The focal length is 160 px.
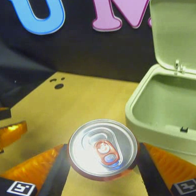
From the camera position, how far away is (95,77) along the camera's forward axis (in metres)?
0.859

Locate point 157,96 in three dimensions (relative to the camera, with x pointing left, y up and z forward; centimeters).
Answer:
(-15.0, 0.2, 39.2)

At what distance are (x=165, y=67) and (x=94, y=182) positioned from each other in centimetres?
38.5

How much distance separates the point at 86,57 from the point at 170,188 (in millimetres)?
694

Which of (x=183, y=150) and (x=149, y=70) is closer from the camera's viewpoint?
(x=183, y=150)

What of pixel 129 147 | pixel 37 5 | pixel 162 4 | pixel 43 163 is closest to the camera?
pixel 43 163

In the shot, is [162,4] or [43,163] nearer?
[43,163]

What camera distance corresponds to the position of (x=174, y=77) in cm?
32.8

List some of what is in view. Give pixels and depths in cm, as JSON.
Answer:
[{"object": "open garbage bin", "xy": [188, 145], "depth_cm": 18.3}, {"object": "pop can", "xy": [103, 149], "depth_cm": 13.3}]

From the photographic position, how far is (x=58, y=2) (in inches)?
18.97

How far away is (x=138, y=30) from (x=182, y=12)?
10.56 inches

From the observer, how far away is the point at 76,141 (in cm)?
13.7

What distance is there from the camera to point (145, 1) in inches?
14.54

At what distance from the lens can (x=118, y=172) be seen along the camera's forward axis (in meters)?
0.122

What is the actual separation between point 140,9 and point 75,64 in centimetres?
48.2

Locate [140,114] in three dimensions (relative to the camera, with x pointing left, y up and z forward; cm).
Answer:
(-8.6, -4.1, 32.0)

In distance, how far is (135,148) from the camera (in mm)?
133

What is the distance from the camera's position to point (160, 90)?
38.4cm
